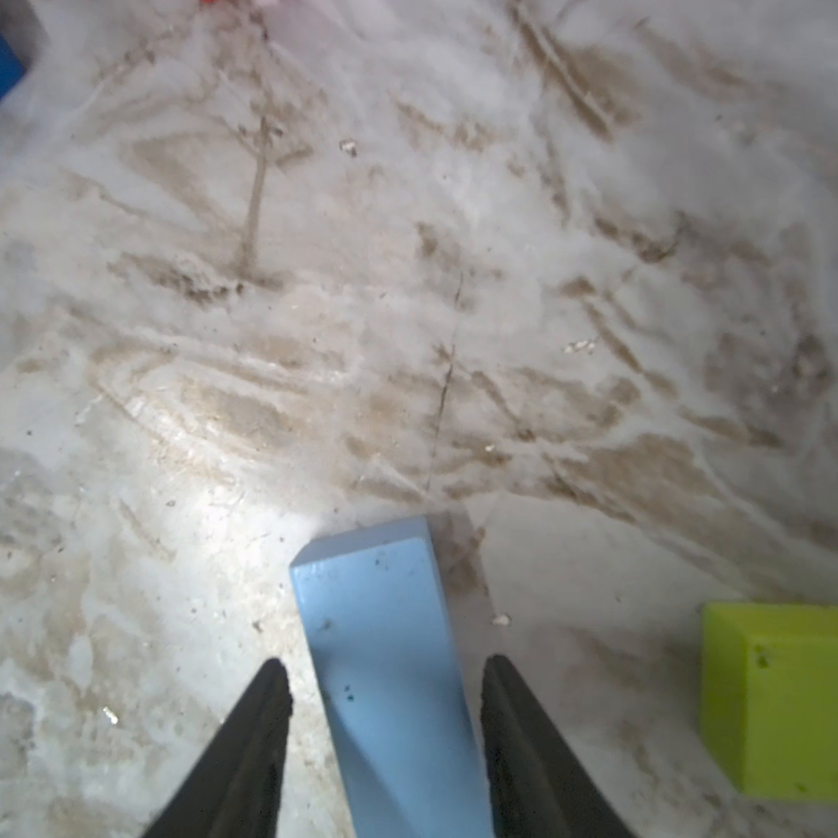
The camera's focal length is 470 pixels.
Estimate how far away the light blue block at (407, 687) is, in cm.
9.7
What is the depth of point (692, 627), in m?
0.102
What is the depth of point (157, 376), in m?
0.112
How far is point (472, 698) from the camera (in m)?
0.109
